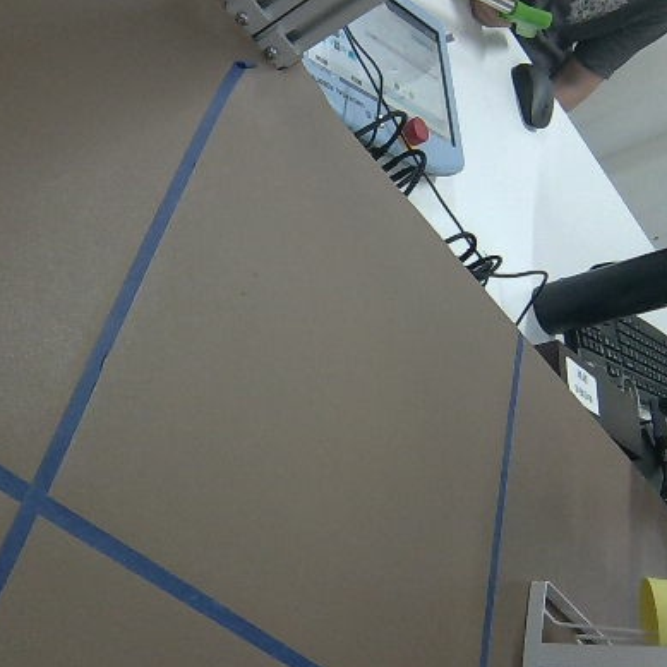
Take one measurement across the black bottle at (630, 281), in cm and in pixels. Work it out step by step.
Real size ≈ 6.6 cm
Endpoints: (625, 261), (638, 312)
Size in the image = sqrt((638 - 625)^2 + (312 - 261)^2) = 53 px
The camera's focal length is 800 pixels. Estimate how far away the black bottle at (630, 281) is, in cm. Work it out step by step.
Distance from the camera = focal length * real size / size in the image = 800 * 6.6 / 53 = 99.6 cm
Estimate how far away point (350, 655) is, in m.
0.498
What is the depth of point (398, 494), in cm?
57.5
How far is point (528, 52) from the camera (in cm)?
151.3
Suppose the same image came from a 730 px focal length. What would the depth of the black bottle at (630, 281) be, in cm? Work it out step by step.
Distance from the camera = focal length * real size / size in the image = 730 * 6.6 / 53 = 90.9 cm
